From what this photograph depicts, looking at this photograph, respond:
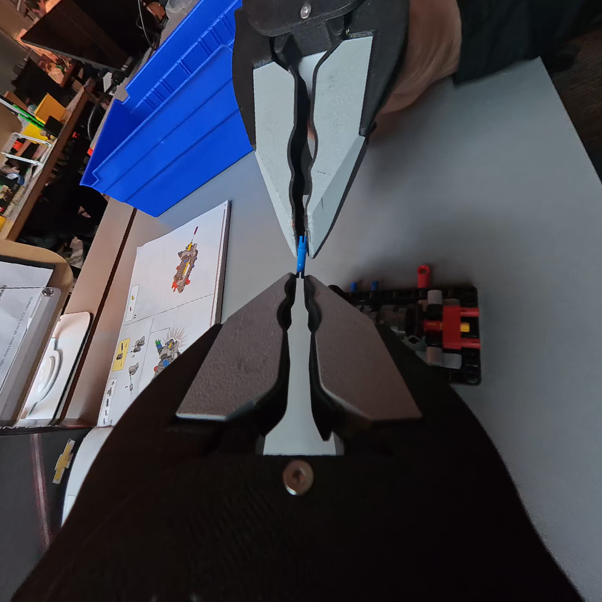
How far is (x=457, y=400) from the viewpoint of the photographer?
0.225 ft

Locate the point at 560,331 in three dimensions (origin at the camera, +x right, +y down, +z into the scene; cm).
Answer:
(13.2, 1.6, 12.8)

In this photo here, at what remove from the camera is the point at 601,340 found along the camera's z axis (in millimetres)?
120

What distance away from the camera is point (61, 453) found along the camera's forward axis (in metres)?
0.282

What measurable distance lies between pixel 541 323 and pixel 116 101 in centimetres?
64.8

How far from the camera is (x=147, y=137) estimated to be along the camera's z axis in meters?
0.305

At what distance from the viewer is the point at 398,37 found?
11.0cm

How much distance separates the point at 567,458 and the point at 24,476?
440mm

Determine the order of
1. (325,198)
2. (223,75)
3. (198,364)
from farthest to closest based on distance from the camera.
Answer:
1. (223,75)
2. (325,198)
3. (198,364)

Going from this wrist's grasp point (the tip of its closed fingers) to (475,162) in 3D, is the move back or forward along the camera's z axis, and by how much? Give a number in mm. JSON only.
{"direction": "forward", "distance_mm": 28}

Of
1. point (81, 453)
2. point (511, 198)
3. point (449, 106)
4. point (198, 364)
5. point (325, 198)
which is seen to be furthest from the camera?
point (81, 453)

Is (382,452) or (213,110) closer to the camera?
(382,452)

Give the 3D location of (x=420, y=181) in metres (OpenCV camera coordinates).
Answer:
(0.093, -0.093, 0.197)

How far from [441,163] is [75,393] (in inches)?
20.96

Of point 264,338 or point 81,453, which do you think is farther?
point 81,453

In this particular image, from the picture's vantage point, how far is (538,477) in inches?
4.56

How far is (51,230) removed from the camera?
157.8cm

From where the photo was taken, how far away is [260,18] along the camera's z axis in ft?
0.416

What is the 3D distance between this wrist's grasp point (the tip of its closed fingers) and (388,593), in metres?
0.129

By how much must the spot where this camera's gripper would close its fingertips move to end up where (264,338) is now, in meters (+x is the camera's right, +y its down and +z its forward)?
(-0.013, 0.028, -0.063)

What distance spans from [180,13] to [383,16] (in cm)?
50.6

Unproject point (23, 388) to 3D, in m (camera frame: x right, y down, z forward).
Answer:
(-0.350, 0.110, 0.319)

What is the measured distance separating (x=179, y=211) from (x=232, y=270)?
19.5cm

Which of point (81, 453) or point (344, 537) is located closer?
point (344, 537)

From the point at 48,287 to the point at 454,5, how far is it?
0.526 metres

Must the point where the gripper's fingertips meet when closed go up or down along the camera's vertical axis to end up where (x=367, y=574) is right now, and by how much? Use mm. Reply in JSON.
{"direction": "down", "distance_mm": 57}

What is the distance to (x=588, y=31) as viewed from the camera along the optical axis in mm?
178
